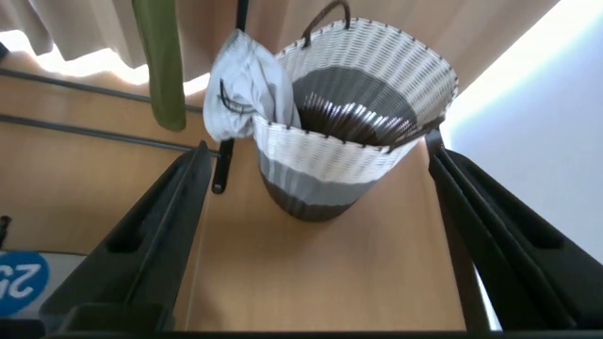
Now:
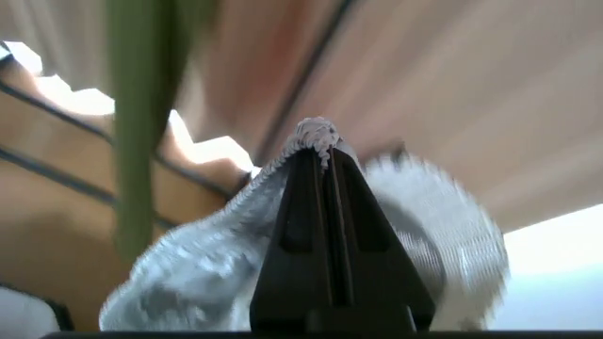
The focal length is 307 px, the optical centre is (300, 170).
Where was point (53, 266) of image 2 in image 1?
[104, 195]
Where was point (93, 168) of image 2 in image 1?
[107, 119]
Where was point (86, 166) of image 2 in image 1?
[100, 118]
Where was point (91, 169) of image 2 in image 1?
[106, 120]
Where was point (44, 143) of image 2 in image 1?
[61, 109]
